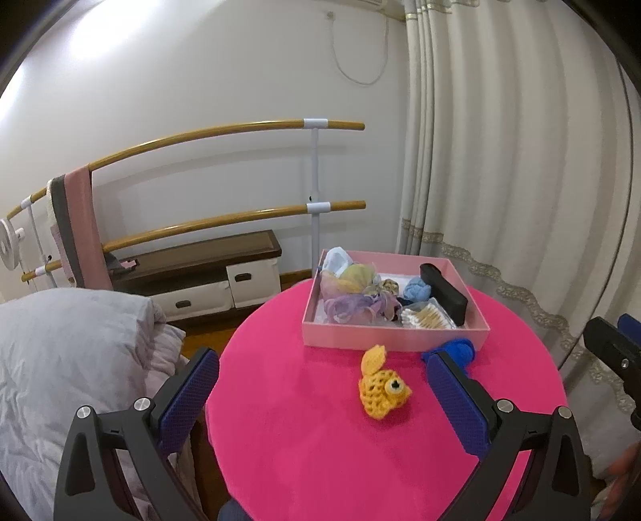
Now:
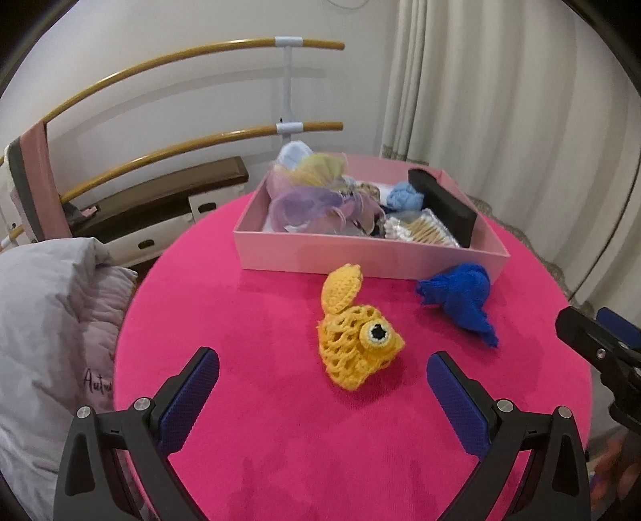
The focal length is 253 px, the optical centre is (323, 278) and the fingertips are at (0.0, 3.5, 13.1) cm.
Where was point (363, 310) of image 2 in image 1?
[387, 372]
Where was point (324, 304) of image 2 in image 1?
[362, 370]
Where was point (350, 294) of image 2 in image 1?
[379, 364]
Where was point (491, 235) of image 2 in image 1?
[478, 314]
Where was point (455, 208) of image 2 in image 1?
[452, 297]
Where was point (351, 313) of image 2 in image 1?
[380, 374]
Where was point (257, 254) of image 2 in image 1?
[317, 337]
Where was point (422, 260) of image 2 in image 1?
[426, 339]
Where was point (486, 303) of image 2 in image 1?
[470, 365]
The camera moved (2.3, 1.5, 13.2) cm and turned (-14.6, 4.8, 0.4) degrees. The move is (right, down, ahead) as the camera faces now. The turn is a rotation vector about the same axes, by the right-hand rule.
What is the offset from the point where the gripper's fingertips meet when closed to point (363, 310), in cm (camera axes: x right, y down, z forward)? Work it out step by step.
Match in image 1: (387, 372)
Lens distortion: small
Corrected for the turn = (387, 372) rotated by (14.6, -4.8, -0.4) degrees = (362, 302)
Disparity in y = 302 - 310 = -8 px, too small to triangulate
Depth by eye: about 19.5 cm
Right of the camera = (x - centre x) * depth / focal length = (363 - 323) * 19.5 / 253 = 3.1 cm
Down from the camera = (y - centre y) * depth / focal length = (310 - 278) * 19.5 / 253 = 2.5 cm
From the fingertips = (right, down, depth) - fingertips = (3.1, 2.5, 19.5) - (0.0, 3.5, 13.1) = (3.1, -1.0, 6.4) cm
Between the fingers? no
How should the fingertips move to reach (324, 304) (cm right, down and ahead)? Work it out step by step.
Match in image 1: (362, 370)
Lens distortion: too large to triangulate
Depth by eye: about 21.9 cm
Right of the camera = (x - centre x) * depth / focal length = (324 - 323) * 21.9 / 253 = 0.1 cm
Down from the camera = (y - centre y) * depth / focal length = (304 - 278) * 21.9 / 253 = 2.3 cm
From the fingertips = (right, down, depth) - fingertips = (0.1, 2.3, 21.9) - (0.0, 3.5, 13.1) = (0.1, -1.2, 8.8) cm
Between the fingers? no
